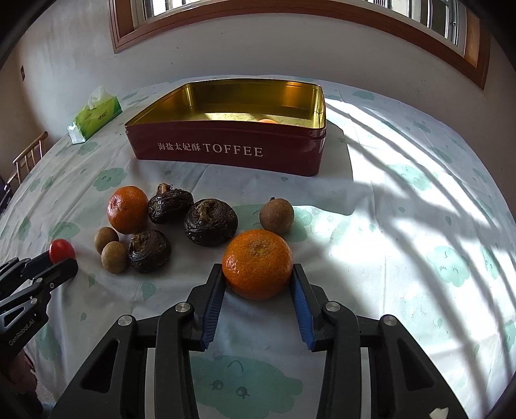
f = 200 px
I'm curious how wide the mandarin is. A rough figure will do.

approximately 4cm

Give the depth of the mandarin relative to the camera. A rough figure will do.

approximately 10cm

The open red TOFFEE tin — depth? A rough figure will do.

approximately 18cm

